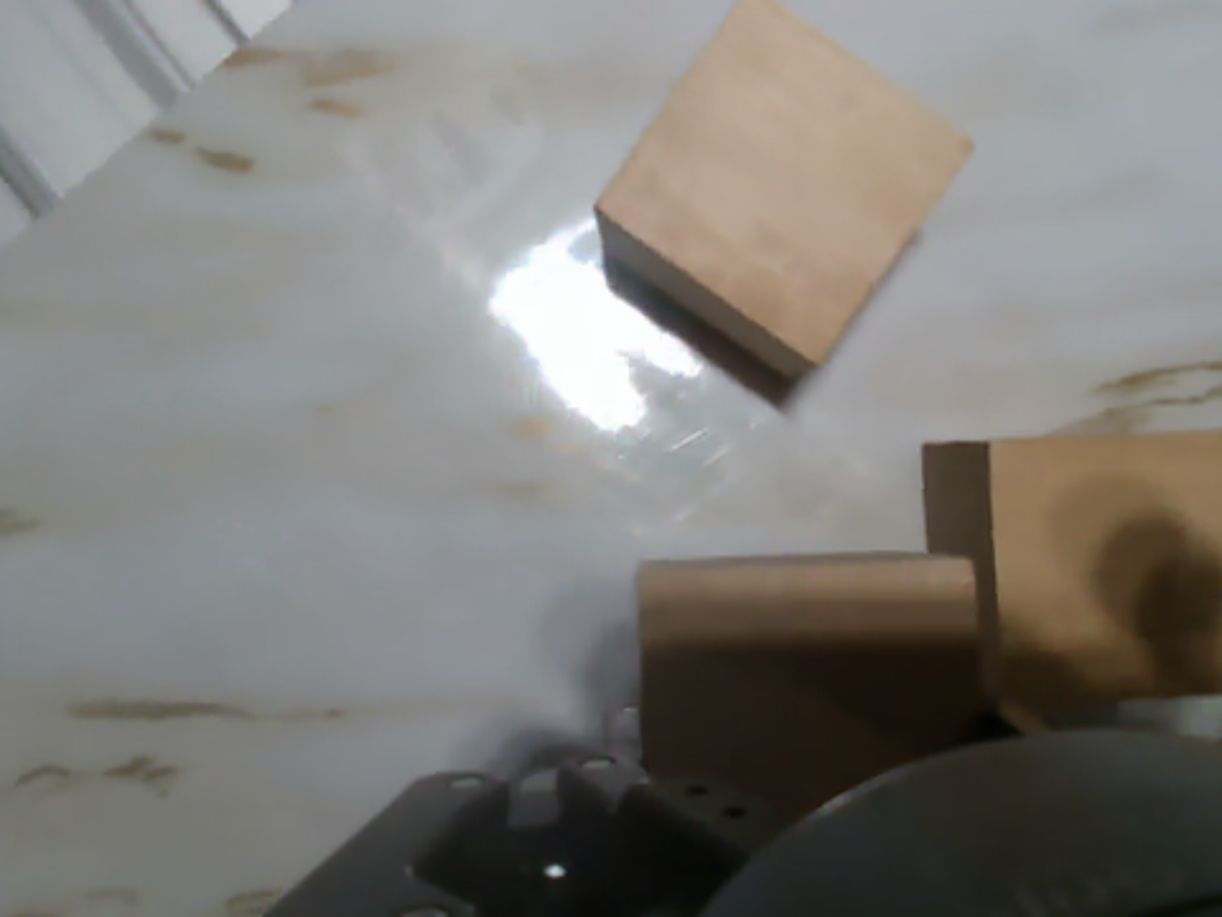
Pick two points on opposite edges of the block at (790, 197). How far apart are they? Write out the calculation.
True size ≈ 5.9 cm
Endpoints: (662, 109), (889, 266)
Apparent size = √((889 − 662)² + (266 − 109)²) = 276 px
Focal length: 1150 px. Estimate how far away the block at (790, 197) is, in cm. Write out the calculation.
Distance = focal length × true size / apparent size = 1150 × 5.9 / 276 = 24.6 cm
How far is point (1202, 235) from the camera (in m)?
0.304
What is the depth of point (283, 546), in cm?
30.8
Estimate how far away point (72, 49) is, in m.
0.310
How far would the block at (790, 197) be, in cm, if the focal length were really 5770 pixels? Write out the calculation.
Distance = focal length × true size / apparent size = 5770 × 5.9 / 276 = 123.3 cm
